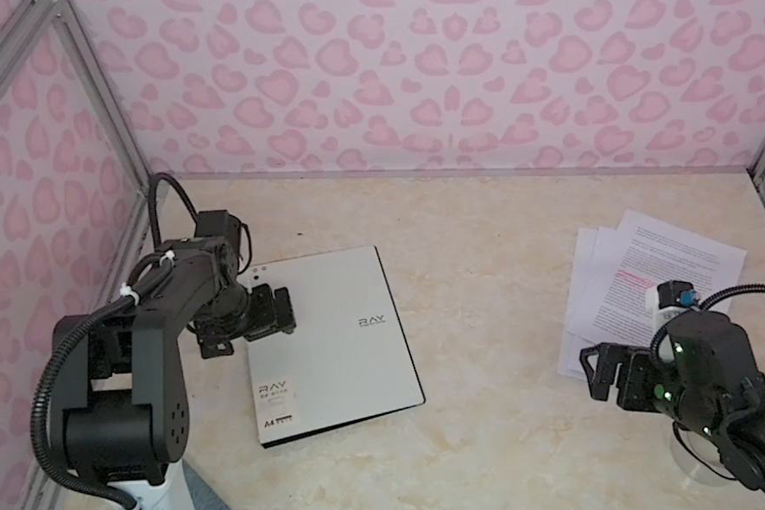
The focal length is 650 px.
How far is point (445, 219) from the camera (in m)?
1.165
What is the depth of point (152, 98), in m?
1.121
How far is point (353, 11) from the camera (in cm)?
101.2
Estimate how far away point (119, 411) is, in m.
0.517
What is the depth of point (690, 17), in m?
1.024
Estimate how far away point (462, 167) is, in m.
1.257
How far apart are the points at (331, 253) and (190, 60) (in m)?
0.395
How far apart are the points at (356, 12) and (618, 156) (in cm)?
57.6
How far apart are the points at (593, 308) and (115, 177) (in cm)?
87.2
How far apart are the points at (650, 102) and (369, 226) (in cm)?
54.7
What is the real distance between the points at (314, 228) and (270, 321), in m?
0.305
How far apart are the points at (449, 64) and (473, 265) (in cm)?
34.2
